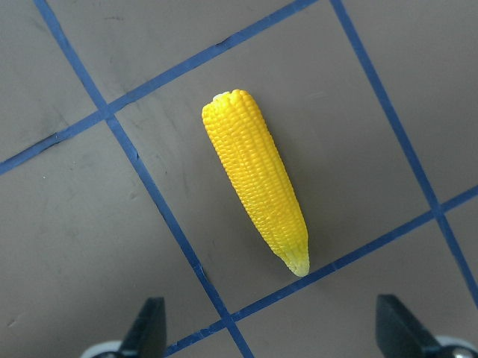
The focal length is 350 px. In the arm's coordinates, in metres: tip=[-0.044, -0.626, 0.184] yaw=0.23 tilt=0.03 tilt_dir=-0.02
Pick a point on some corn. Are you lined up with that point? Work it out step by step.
Corn: pixel (258, 183)
Going straight down, the gripper lands at: (247, 216)
Offset right in the image ≈ 0.007 m
Offset up in the image ≈ 0.039 m
Image right, in the arm's axes = (cos(yaw), sin(yaw)) = (cos(0.23), sin(0.23)) = (0.974, 0.228)
Image up, in the arm's axes = (-sin(yaw), cos(yaw)) = (-0.228, 0.974)
Move = offset right * image right + offset up * image up = 0.007 * (0.974, 0.228) + 0.039 * (-0.228, 0.974) = (-0.002, 0.040) m
New position = tip + move = (-0.044, -0.626) + (-0.002, 0.040) = (-0.046, -0.586) m
Length of the move = sqrt((-0.002)^2 + 0.040^2) = 0.040 m
Lined up (within 0.02 m)? 0.040 >= 0.02, so no
